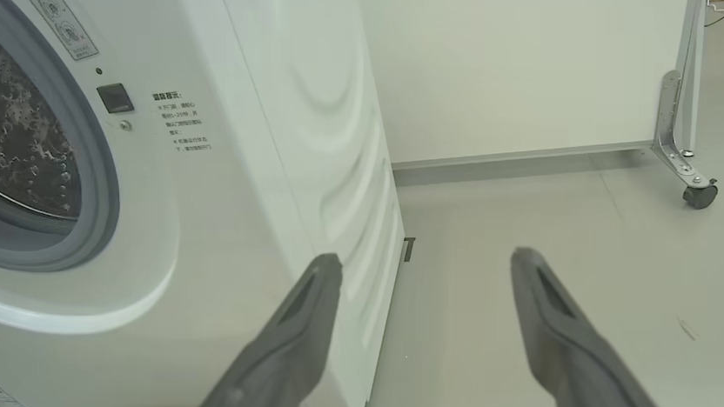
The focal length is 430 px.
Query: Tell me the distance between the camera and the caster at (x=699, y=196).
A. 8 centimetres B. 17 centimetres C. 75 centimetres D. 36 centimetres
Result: C. 75 centimetres
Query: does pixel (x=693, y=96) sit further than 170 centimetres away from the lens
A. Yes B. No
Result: B. No
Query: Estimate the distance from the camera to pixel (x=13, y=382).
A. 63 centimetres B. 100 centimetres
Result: A. 63 centimetres
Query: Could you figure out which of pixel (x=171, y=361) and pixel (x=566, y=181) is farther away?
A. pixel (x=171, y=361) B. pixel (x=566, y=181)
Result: B. pixel (x=566, y=181)
